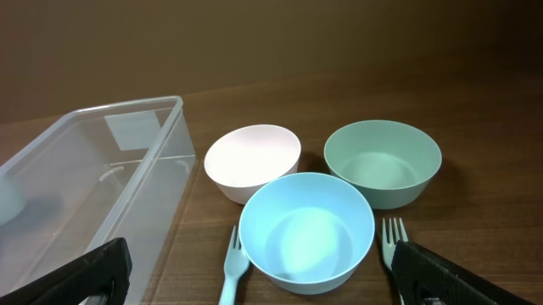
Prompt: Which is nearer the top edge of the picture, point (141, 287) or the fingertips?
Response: The fingertips are closer to the top edge than point (141, 287).

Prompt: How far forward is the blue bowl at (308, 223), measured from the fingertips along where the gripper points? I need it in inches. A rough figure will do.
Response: About 6 inches.

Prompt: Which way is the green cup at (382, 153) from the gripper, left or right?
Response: It's right for the green cup at (382, 153).

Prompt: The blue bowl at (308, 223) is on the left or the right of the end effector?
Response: Right.

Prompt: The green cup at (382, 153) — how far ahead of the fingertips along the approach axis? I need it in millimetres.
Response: 255 millimetres.

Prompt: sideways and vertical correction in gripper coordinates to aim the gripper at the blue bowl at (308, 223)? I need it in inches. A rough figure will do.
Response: It's 2 inches right and 5 inches down in the gripper's frame.

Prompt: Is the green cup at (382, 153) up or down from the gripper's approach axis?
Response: Shift down.

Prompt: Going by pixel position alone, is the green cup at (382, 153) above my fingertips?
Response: Yes.

